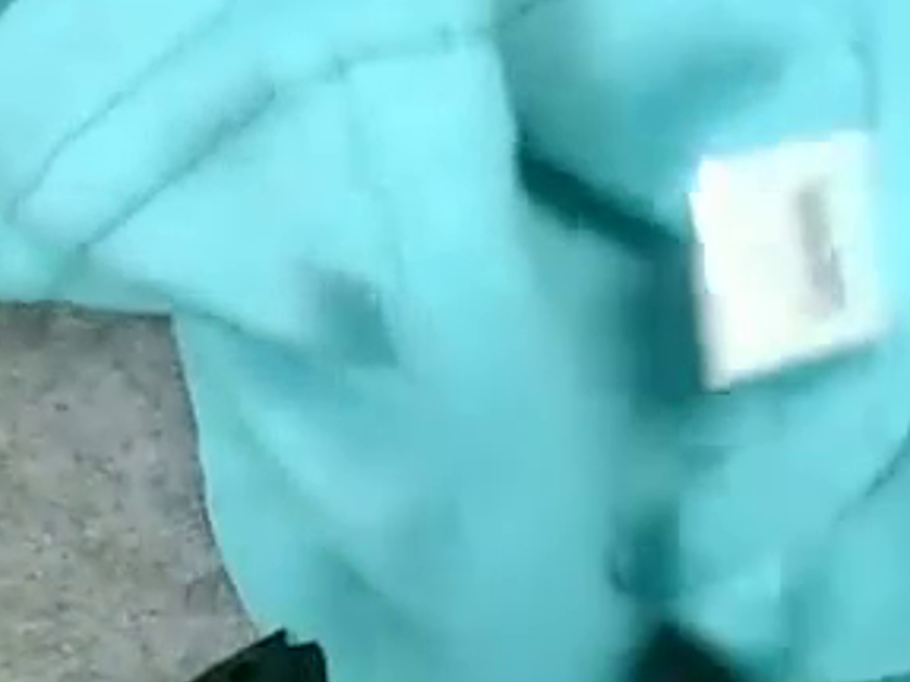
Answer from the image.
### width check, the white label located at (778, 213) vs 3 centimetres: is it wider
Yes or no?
no

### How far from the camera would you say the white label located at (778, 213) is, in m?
0.132 metres

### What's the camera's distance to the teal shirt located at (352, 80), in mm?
122 millimetres

